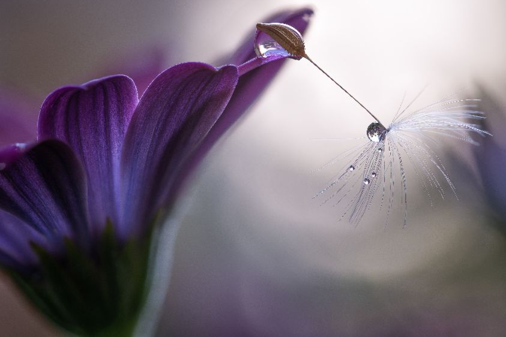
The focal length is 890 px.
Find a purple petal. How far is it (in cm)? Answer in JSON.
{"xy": [169, 135], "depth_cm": 7.7}
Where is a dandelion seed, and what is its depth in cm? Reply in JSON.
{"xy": [387, 140], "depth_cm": 8.4}
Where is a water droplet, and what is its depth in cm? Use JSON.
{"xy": [278, 41], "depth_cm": 7.4}
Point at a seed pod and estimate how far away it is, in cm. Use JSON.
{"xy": [284, 37], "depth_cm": 7.4}
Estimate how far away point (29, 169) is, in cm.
7.1
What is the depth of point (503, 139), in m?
0.107
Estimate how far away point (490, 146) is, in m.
0.106
